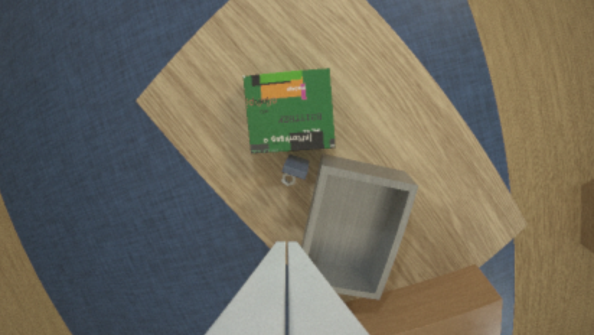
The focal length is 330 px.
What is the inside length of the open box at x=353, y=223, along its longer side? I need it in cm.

Roughly 10.8 cm.

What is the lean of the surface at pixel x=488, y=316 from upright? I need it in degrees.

Roughly 90°.

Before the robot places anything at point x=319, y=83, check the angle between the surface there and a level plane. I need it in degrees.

Roughly 0°.

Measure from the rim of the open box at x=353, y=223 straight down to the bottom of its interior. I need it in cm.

Roughly 4.4 cm.

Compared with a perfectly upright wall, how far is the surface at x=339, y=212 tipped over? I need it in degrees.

Roughly 90°.

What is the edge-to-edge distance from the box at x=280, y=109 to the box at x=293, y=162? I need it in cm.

Roughly 0.8 cm.

